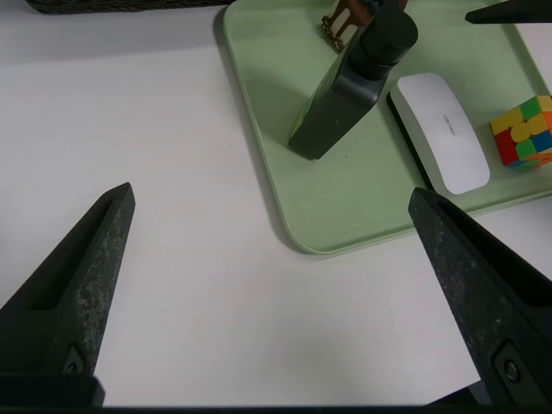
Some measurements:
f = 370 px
[request] How much distance separates the camera from the spot at (71, 352)? Write numbers in words.
[reply] Three inches
[request] How much distance separates the camera from the spot at (378, 156)? Write numbers in words.
[reply] Fifteen inches
[request] How much distance separates the camera from the spot at (265, 135)? Write numbers in words.
[reply] Fourteen inches
